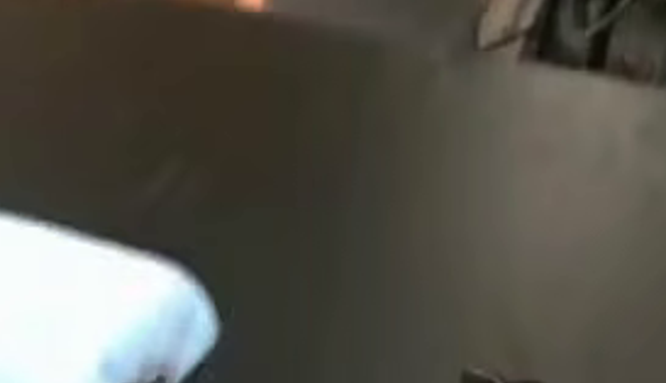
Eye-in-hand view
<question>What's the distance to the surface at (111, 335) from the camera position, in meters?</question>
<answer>The surface at (111, 335) appears at a camera distance of 0.276 meters.</answer>
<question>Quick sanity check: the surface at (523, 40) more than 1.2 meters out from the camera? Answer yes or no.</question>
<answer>Yes</answer>
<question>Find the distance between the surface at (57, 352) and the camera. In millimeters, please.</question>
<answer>The depth of the surface at (57, 352) is 269 millimeters.</answer>
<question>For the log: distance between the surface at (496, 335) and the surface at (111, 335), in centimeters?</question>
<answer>The surface at (111, 335) lies at a distance from the surface at (496, 335) of about 14.9 centimeters.</answer>
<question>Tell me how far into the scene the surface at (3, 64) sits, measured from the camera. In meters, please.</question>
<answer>Seen from the camera, the surface at (3, 64) lies at a depth of 0.489 meters.</answer>
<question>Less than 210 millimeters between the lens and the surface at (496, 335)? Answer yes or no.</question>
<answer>No</answer>
